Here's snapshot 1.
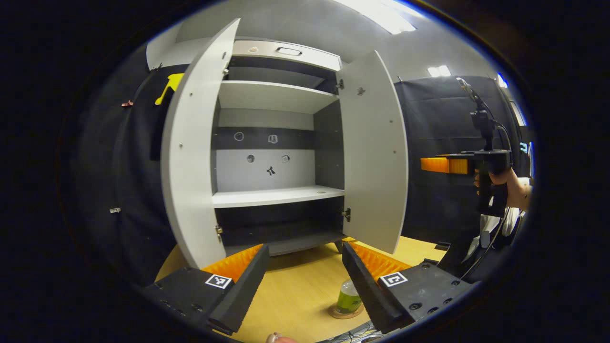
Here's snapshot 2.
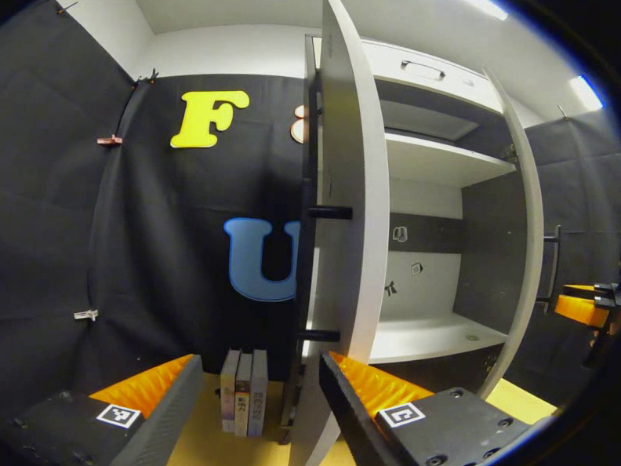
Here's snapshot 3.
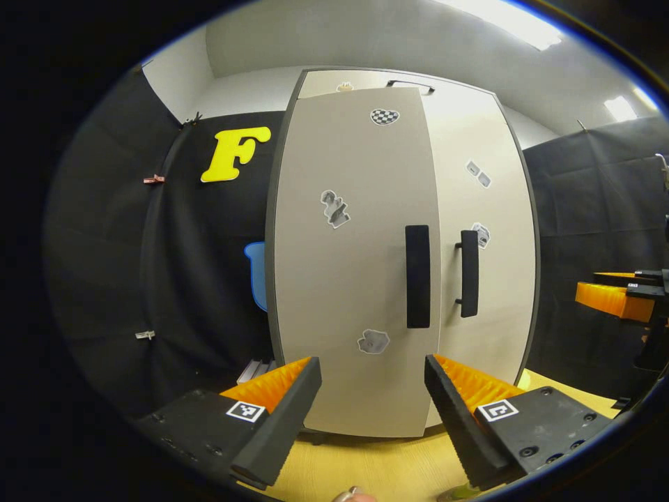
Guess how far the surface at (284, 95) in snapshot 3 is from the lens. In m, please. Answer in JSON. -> {"answer_m": 0.885}
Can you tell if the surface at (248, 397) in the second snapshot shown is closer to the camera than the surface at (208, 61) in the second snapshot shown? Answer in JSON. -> {"answer": true}
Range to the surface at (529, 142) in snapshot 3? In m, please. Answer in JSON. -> {"answer_m": 1.331}
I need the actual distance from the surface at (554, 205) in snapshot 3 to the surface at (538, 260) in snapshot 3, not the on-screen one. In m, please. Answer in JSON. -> {"answer_m": 0.889}
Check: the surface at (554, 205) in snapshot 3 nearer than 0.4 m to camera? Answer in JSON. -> {"answer": false}
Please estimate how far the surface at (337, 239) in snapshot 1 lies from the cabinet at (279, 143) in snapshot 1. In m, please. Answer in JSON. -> {"answer_m": 0.571}
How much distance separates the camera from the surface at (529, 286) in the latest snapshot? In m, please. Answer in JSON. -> {"answer_m": 0.319}
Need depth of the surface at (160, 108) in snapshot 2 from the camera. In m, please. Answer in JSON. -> {"answer_m": 0.736}
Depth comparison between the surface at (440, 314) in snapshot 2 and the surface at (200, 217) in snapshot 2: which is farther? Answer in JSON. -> {"answer": "surface at (200, 217) in snapshot 2"}
